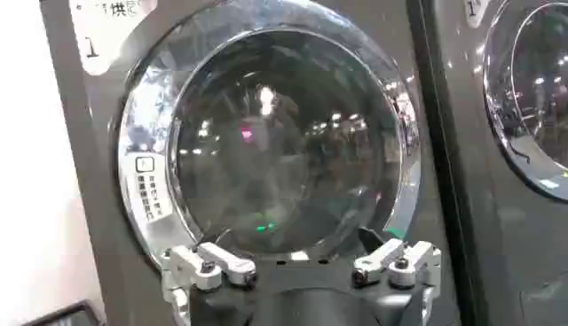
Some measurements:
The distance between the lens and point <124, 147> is 41.4 cm.
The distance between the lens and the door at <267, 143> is 55.8 cm.
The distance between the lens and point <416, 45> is 65.3 cm.
